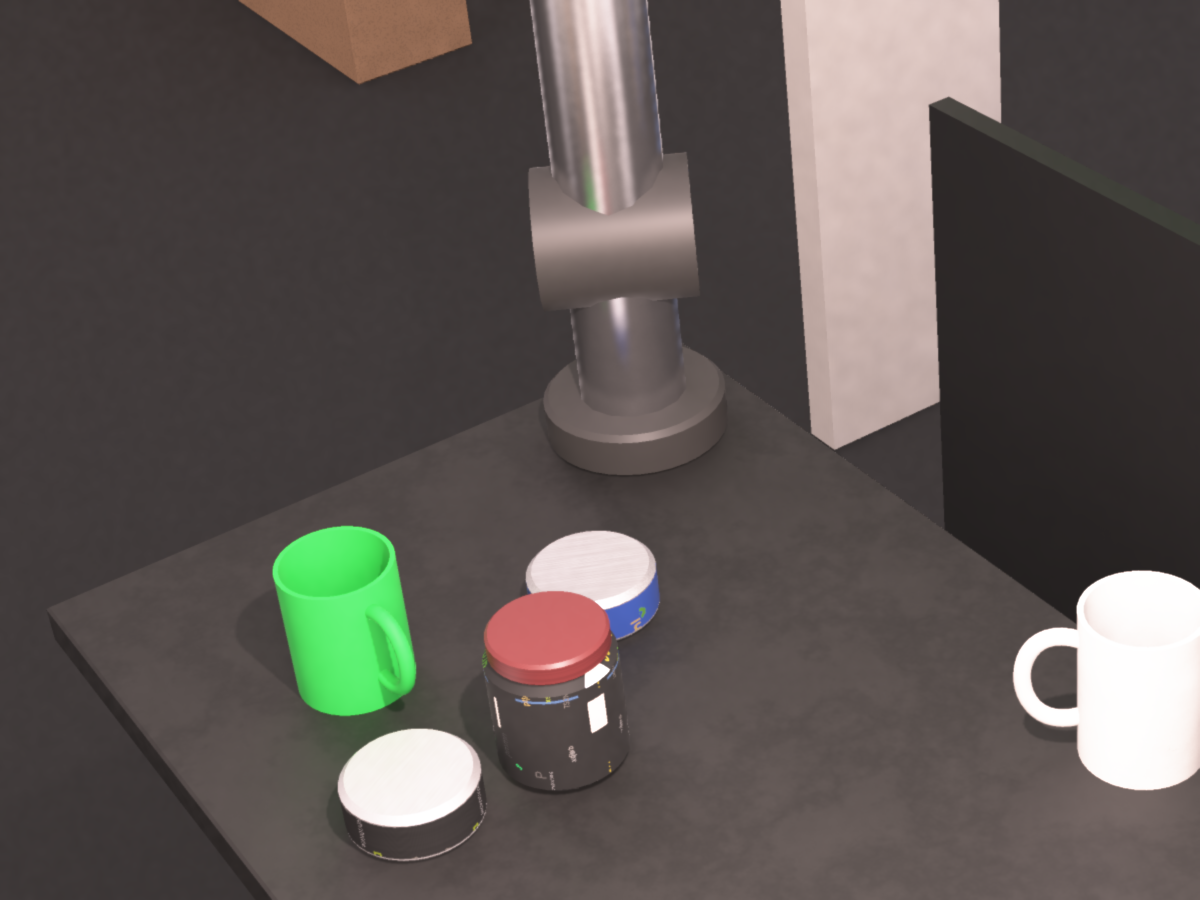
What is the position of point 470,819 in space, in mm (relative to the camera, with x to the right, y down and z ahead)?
(-76, 216, 1474)

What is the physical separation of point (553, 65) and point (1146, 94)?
252.6 cm

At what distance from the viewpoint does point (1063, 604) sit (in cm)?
208.0

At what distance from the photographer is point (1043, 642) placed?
1.444 m

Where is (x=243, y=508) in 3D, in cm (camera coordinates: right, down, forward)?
(-46.5, 7.6, 329.1)

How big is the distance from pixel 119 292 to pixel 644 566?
2329 millimetres

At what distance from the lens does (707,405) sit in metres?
1.778

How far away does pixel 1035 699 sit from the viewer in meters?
1.471

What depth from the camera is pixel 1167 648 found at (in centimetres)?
140.0

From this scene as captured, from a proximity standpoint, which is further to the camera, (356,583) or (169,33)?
(169,33)

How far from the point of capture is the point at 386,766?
1491 mm

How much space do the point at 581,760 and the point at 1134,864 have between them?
324mm

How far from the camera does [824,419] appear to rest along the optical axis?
3.244 metres

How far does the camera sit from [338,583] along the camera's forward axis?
1623 millimetres

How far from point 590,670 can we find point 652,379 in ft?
1.143

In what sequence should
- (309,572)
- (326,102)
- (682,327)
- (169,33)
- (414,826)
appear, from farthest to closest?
1. (169,33)
2. (326,102)
3. (682,327)
4. (309,572)
5. (414,826)

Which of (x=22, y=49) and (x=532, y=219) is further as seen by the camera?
(x=22, y=49)

